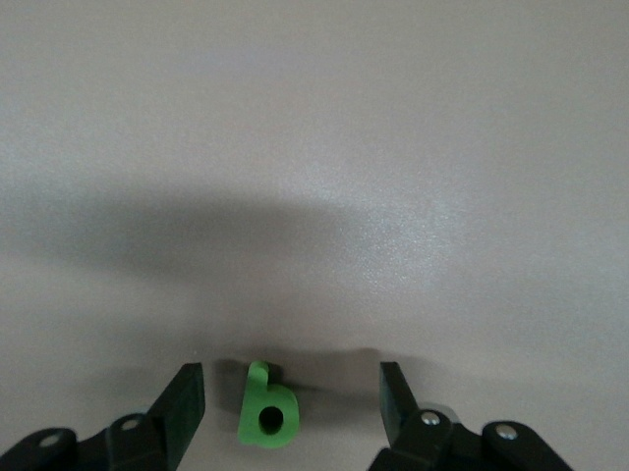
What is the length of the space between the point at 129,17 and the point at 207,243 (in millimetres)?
98

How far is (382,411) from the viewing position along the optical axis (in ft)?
0.47

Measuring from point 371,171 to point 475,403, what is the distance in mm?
110

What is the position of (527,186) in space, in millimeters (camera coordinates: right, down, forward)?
(91, -22, 163)

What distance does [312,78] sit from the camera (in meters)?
0.16

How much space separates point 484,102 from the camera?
16.1 centimetres

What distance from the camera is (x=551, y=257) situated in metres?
0.16

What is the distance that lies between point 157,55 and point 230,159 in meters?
0.05

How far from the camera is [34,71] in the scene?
0.15 metres

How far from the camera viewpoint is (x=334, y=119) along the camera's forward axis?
0.16 m

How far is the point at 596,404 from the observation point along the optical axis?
16.6 cm

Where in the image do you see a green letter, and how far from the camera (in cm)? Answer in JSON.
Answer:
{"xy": [267, 417], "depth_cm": 15.8}

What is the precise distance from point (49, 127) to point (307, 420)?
161 mm

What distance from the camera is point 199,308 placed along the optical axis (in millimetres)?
157

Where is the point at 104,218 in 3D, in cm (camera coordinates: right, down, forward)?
(-8.7, -0.8, 15.5)
